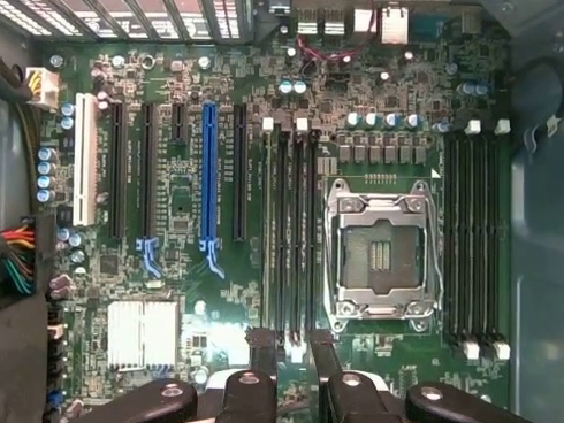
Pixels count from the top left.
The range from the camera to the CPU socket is 30.9 cm.
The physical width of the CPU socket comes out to 7.7 cm.
